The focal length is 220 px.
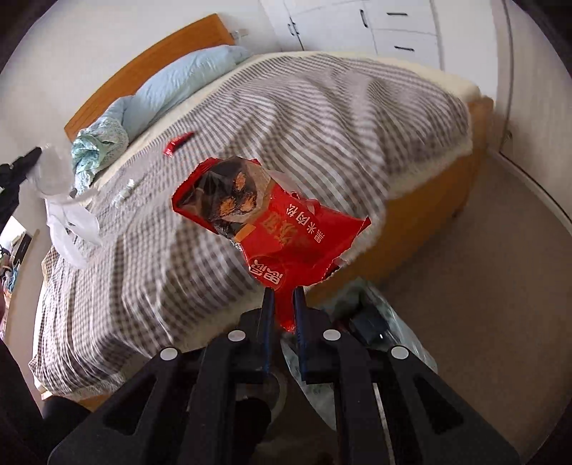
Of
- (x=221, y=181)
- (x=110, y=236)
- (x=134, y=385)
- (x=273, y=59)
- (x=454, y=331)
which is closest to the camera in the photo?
(x=134, y=385)

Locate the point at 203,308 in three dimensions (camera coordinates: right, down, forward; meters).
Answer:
(-0.097, 0.085, 0.241)

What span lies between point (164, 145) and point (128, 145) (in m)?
0.757

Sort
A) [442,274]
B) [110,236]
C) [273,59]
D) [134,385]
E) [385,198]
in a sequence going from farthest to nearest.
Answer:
[273,59] > [442,274] > [110,236] > [385,198] > [134,385]

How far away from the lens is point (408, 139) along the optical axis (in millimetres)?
231

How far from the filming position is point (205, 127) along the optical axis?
0.503 metres

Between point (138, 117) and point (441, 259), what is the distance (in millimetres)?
1631

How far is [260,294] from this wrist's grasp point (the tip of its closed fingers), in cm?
13.9

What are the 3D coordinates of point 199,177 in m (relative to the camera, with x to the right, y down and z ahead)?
(-0.044, -0.032, 0.107)

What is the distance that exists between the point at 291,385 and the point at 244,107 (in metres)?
0.735

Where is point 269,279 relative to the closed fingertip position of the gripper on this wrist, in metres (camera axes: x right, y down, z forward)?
(-0.009, -0.015, -0.018)

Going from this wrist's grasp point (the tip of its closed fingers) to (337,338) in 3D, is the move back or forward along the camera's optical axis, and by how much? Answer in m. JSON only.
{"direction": "back", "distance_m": 0.055}

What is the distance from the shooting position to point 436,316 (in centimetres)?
47.1

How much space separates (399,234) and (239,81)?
76.7 centimetres

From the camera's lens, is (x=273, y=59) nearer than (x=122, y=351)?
No

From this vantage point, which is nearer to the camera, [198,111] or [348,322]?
[348,322]

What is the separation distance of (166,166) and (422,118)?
0.527 metres

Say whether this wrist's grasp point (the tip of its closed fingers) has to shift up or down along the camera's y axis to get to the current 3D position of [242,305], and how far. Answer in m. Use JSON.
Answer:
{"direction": "down", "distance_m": 0.048}

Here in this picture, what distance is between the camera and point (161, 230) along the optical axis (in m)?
0.293

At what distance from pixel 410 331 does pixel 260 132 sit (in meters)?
0.433

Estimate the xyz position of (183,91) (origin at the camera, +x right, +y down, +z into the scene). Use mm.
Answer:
(-600, -874, 1003)

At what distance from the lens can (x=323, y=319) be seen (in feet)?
0.292

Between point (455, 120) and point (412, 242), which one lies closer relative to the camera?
point (455, 120)

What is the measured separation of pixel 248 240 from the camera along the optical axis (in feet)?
0.357

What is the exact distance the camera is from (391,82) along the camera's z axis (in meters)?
0.317

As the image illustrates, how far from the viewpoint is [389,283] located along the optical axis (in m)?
0.572

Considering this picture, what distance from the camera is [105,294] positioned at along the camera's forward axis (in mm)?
250
